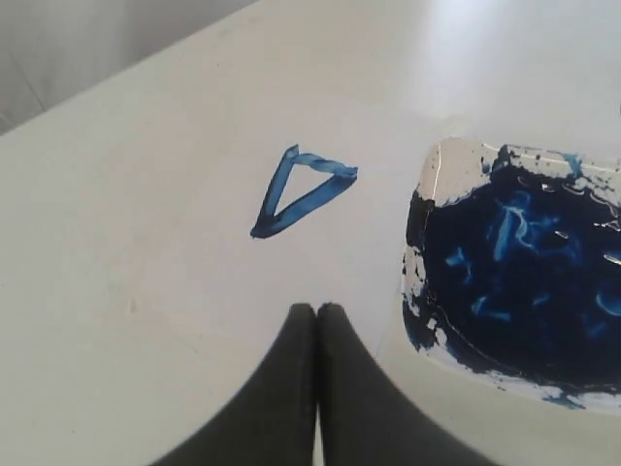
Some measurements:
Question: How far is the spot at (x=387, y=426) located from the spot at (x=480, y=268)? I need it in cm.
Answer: roughly 36.6 centimeters

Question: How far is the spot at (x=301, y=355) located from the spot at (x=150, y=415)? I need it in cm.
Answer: roughly 31.6 centimeters

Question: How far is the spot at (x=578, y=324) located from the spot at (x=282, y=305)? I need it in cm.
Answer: roughly 23.3 centimeters

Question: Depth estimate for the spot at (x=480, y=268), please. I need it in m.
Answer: roughly 0.407 meters

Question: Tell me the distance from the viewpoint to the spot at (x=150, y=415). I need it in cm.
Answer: roughly 35.6 centimeters

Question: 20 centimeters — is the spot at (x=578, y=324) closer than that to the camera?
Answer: no

